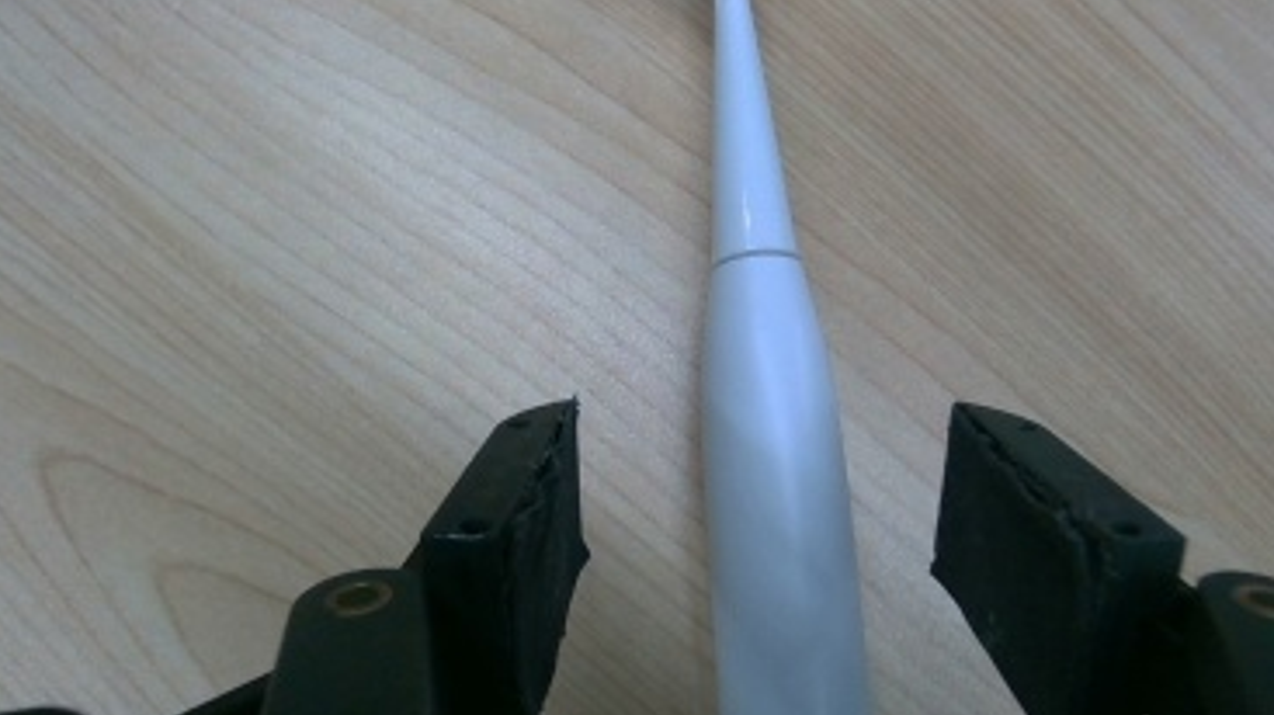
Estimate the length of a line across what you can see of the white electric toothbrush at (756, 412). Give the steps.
Actual size ≈ 2.1 cm
Edge pixels: (705, 416), (833, 407)
Size in the image = √((833 - 705)² + (416 - 407)²) = 128 px
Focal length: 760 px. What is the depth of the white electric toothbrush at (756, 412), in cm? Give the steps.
Depth = focal length · actual size / size in the image = 760 · 2.1 / 128 = 12.5 cm
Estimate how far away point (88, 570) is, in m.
0.130
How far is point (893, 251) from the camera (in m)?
0.152
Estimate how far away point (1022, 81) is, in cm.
16.1
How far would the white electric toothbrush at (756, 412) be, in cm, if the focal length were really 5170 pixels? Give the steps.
Depth = focal length · actual size / size in the image = 5170 · 2.1 / 128 = 84.8 cm
